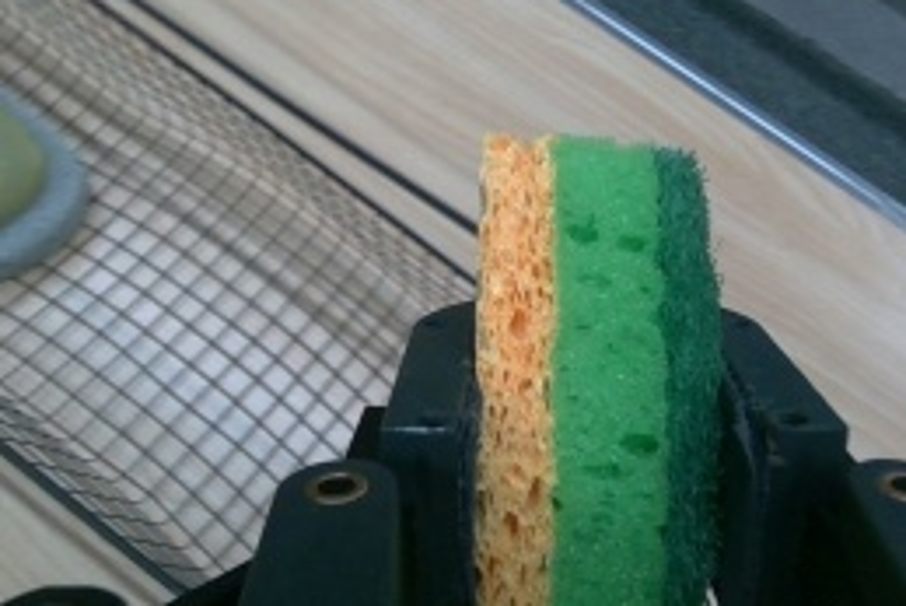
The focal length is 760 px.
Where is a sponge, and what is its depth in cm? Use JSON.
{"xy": [596, 299], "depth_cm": 8.3}
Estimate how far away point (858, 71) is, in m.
1.367
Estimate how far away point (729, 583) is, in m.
0.081
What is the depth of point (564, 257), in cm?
8.4
